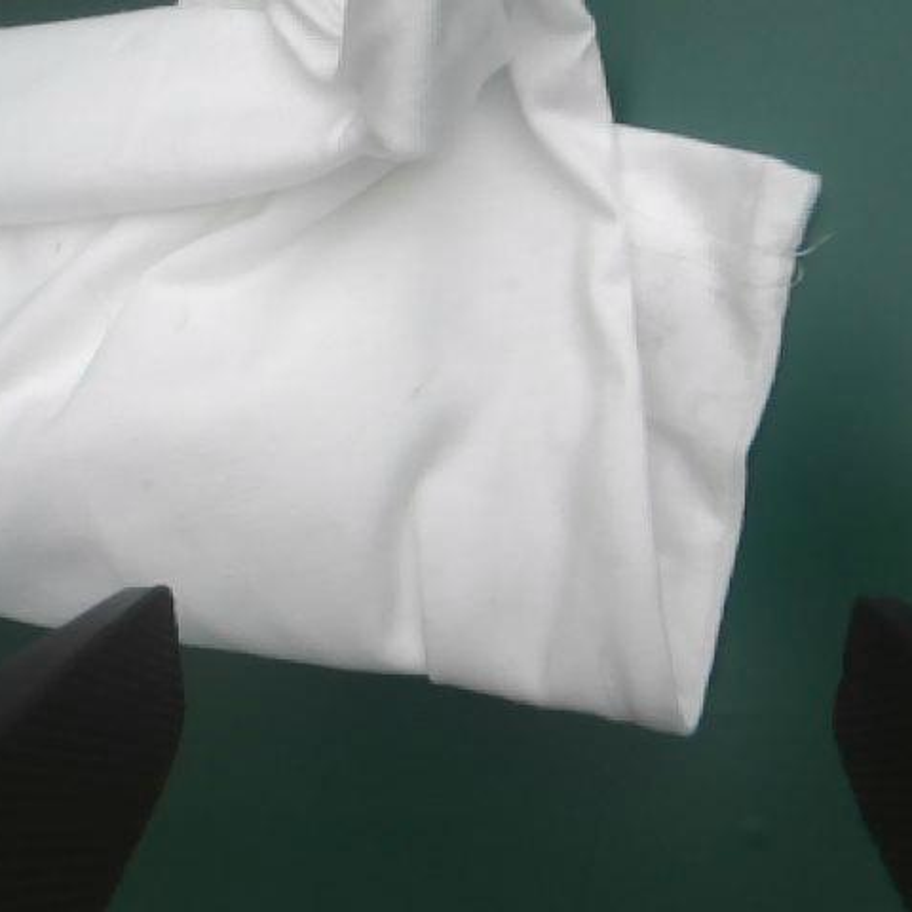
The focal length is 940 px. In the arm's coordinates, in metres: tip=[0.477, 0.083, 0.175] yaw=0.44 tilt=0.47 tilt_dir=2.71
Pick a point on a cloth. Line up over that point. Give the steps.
Cloth: at (310, 318)
Spot straight below the gripper: (611, 572)
Offset right in the image ≈ -0.068 m
Offset up in the image ≈ 0.051 m
Image right, in the arm's axes = (cos(yaw), sin(yaw)) = (cos(0.44), sin(0.44)) = (0.905, 0.426)
Image up, in the arm's axes = (-sin(yaw), cos(yaw)) = (-0.426, 0.905)
Move = offset right × image right + offset up × image up = -0.068 × (0.905, 0.426) + 0.051 × (-0.426, 0.905) = (-0.083, 0.017) m
New position = tip + move = (0.477, 0.083) + (-0.083, 0.017) = (0.394, 0.100) m
Length of the move = √((-0.083)² + 0.017²) = 0.085 m
Lined up to begin with (within 0.02 m)? 0.085 ≥ 0.02, so no
